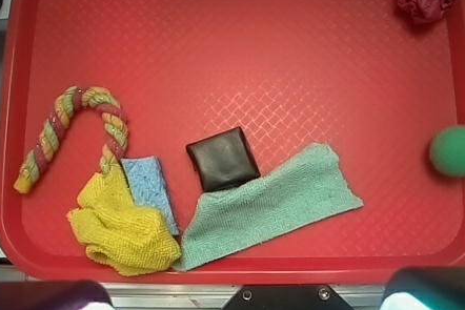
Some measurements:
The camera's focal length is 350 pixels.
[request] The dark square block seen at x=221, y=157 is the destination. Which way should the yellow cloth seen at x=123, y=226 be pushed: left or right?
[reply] Right
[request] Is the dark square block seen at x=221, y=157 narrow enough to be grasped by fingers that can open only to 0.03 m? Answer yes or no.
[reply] No
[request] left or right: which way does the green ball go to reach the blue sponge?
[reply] Left
